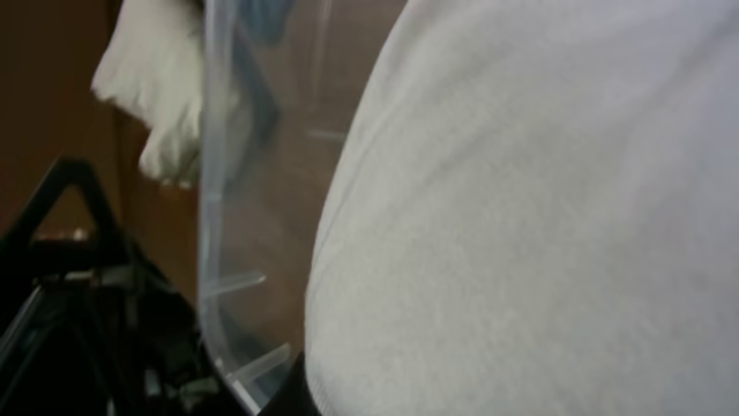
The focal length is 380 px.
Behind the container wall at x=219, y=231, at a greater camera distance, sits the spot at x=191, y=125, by 17.0 cm.
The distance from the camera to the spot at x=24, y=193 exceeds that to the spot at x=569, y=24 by 48.6 cm.
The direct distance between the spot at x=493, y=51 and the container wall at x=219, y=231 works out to 11.5 cm.
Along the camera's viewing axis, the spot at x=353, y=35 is 23.2 cm out.
